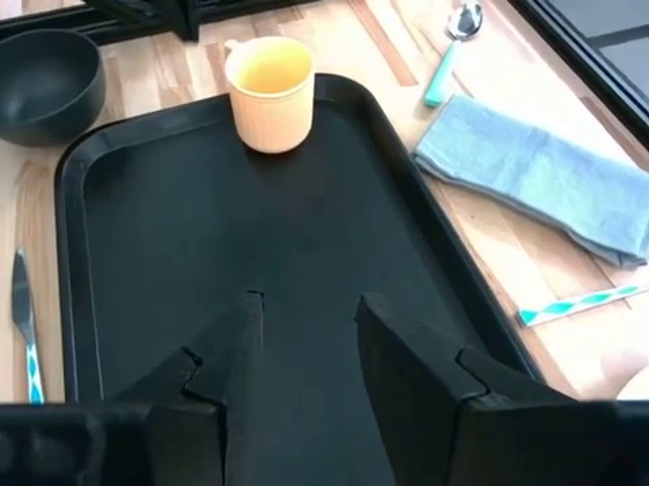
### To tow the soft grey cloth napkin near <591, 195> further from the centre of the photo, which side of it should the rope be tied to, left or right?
right

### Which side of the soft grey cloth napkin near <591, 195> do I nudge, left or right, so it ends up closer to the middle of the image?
right

